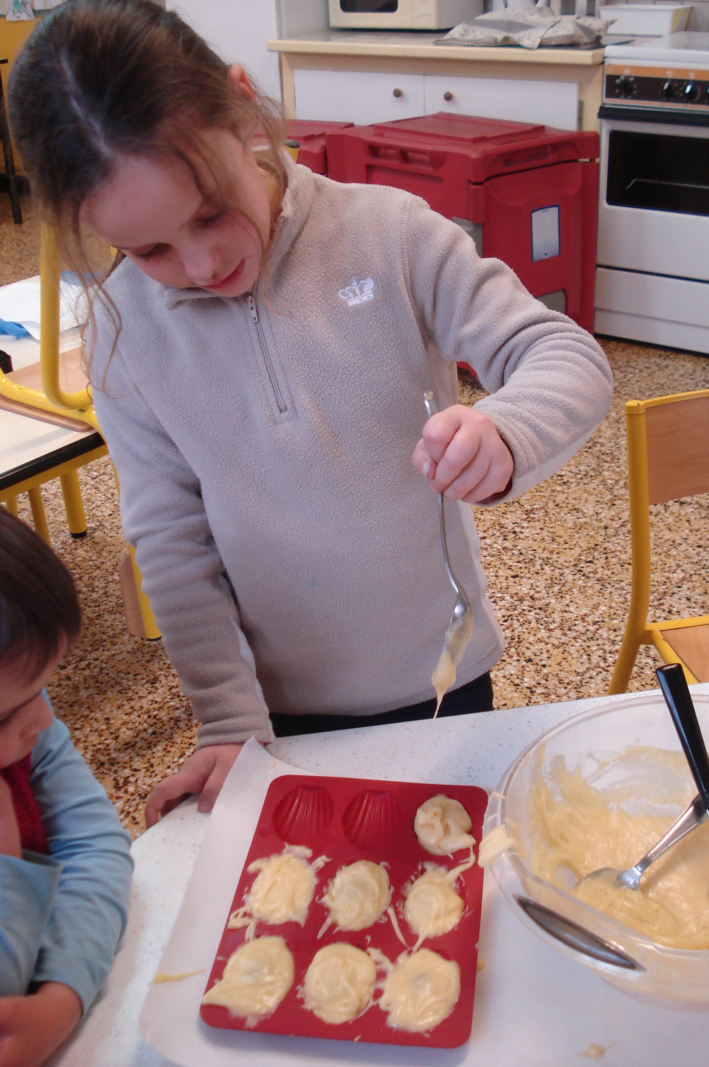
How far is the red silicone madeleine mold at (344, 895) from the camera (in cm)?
67.8
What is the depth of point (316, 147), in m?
3.19
